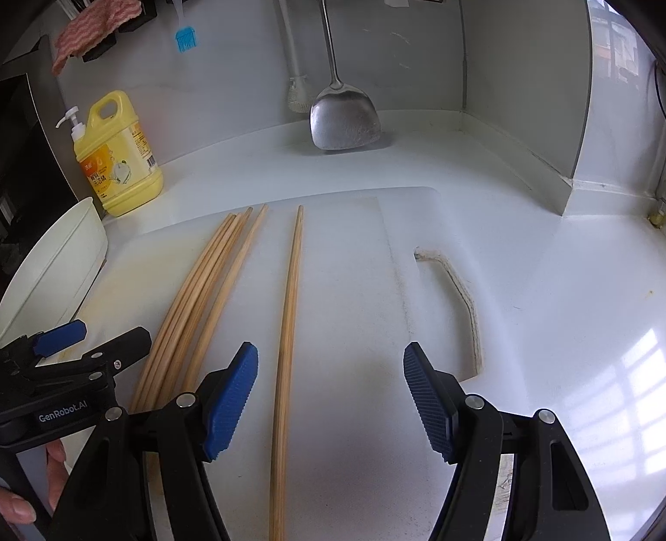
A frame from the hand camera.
[request] From where this photo was taken, how far away is the spot at pixel <365, 217>?
A. 150 mm B. 215 mm
[reply] B.
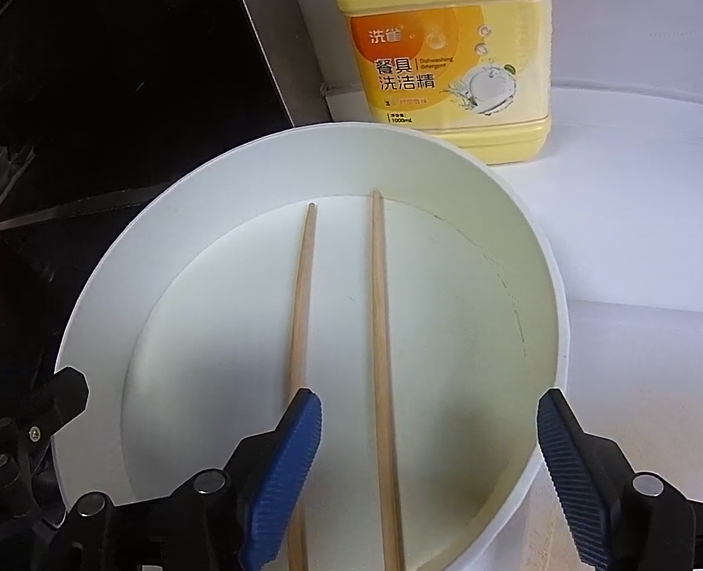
[request] From where this photo was taken, how far away is the spot at pixel <550, 220>?
A. 607 mm B. 276 mm
[reply] B.
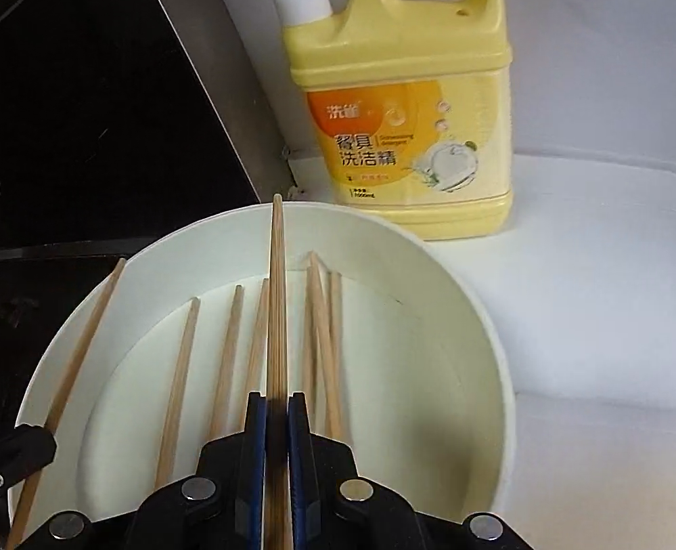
[request] From where this photo was taken, how far away is the spot at pixel <51, 326>?
A. 351 mm B. 223 mm
[reply] A.
